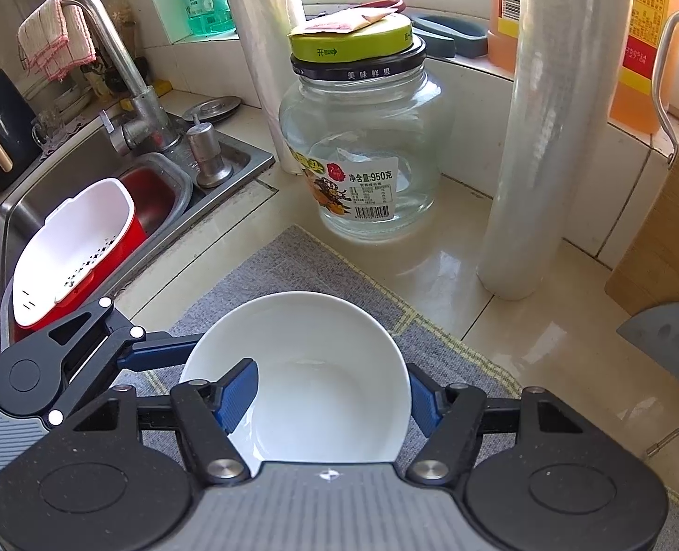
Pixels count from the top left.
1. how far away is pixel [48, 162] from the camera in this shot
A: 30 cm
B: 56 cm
B
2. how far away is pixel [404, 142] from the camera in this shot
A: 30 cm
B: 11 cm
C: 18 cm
C
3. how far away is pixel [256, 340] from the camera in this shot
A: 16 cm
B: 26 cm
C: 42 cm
A
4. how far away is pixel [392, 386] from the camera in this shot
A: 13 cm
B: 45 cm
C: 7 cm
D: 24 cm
A
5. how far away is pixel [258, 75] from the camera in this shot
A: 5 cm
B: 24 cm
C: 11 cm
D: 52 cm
B
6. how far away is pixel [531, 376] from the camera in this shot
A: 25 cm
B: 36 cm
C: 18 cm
C
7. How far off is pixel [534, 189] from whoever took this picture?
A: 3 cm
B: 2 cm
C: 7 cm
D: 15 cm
D
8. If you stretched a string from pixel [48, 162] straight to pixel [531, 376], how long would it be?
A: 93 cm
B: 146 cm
A
